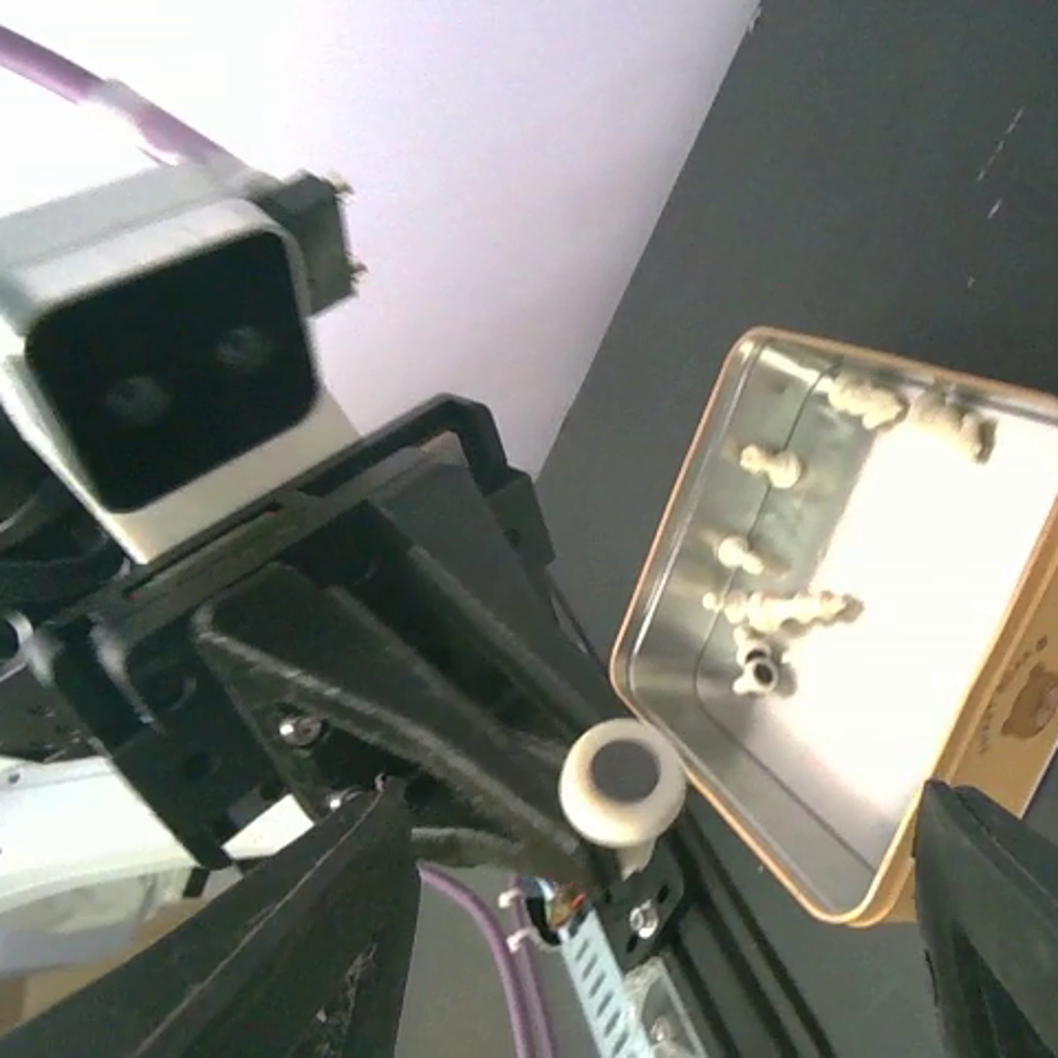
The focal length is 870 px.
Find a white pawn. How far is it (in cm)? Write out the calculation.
Location: (779, 468)
Edge pixels: (742, 449), (799, 478)
Apparent size = sqrt((799 - 742)^2 + (478 - 449)^2) = 64 px
Real size: about 3.0 cm
Depth = focal length * real size / apparent size = 870 * 3.0 / 64 = 40.8 cm
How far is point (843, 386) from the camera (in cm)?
37.9
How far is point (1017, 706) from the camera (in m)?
0.269
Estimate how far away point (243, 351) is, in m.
0.140
